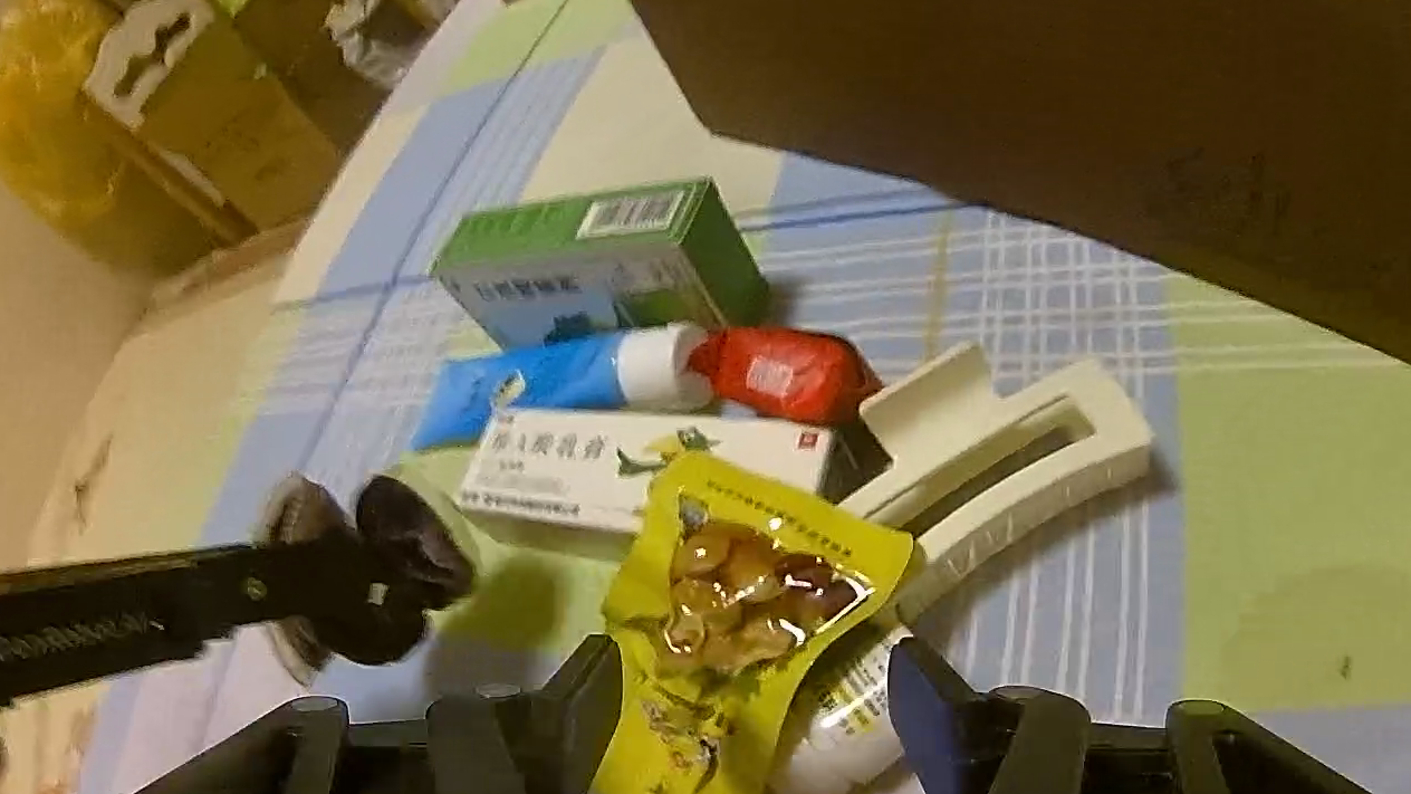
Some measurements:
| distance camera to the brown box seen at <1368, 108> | 13.5 cm |
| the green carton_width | 4.8 cm |
